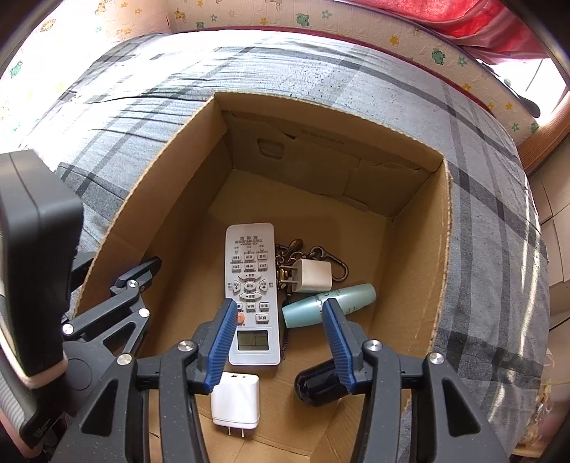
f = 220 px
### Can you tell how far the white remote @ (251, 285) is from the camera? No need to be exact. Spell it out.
one hundred ninety millimetres

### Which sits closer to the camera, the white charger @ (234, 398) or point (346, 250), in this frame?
the white charger @ (234, 398)

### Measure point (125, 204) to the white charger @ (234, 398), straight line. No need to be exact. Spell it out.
one hundred seventy-four millimetres

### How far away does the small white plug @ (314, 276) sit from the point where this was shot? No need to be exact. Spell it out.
one hundred eighty-four millimetres

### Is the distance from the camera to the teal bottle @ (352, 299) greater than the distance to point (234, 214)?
nope

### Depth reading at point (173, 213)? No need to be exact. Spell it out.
one hundred seventy-six millimetres

